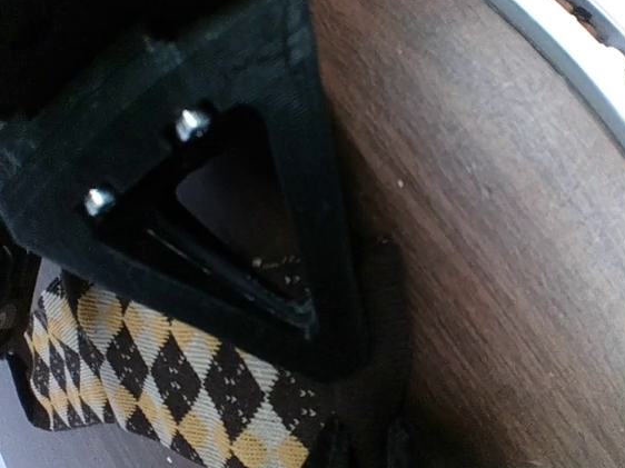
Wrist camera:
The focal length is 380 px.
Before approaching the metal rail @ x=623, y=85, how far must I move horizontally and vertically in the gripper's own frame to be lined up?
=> 6.4 centimeters right, 9.2 centimeters up
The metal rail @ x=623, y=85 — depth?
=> 7.5 centimeters
